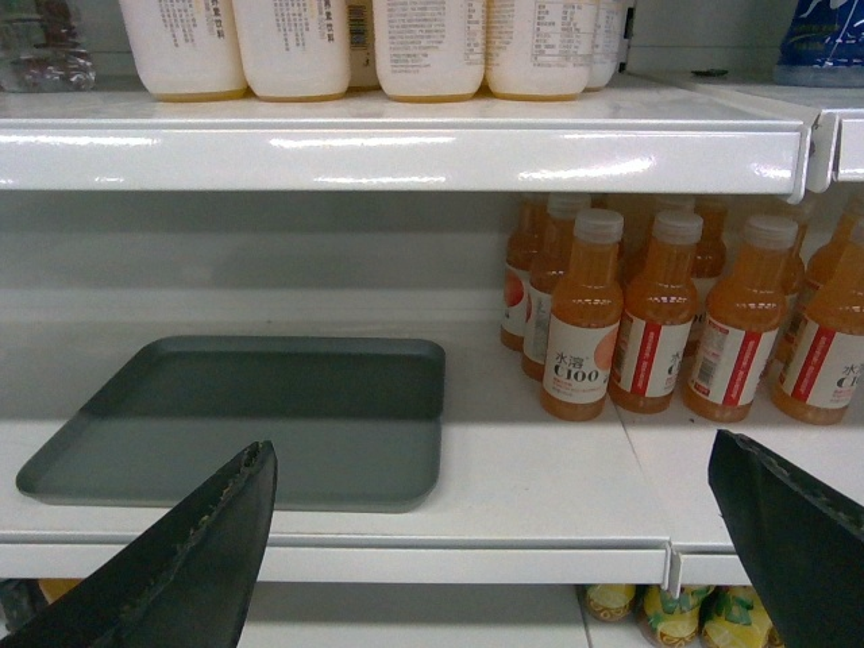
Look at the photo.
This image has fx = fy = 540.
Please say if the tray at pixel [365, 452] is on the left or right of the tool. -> left
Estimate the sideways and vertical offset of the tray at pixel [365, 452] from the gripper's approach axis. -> left by 8.1 cm, down by 26.0 cm
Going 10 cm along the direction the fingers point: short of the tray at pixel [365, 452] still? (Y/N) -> Y
